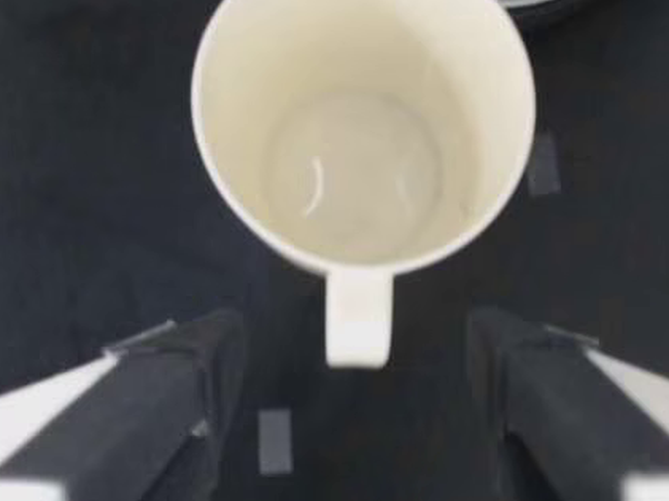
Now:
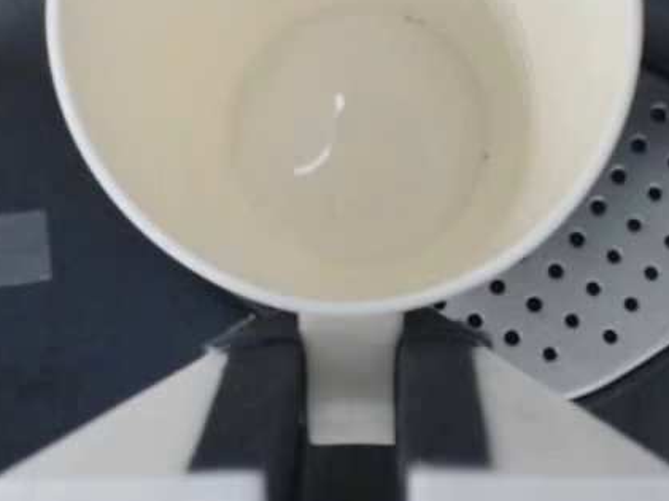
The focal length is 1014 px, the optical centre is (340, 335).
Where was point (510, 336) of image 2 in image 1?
out of view
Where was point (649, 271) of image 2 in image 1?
out of view
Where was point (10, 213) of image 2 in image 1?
out of view
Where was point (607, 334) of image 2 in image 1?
out of view
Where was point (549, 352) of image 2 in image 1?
out of view
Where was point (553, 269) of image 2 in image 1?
out of view
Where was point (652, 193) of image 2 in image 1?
out of view
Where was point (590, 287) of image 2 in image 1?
out of view
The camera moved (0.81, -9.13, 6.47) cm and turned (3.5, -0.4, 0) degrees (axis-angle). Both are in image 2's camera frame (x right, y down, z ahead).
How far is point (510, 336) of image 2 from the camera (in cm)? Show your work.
In image 1: out of view, so can't triangulate
Depth by eye ≈ 23.0 cm
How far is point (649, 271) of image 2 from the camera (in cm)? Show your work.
In image 1: out of view, so can't triangulate
Depth by eye ≈ 23.2 cm
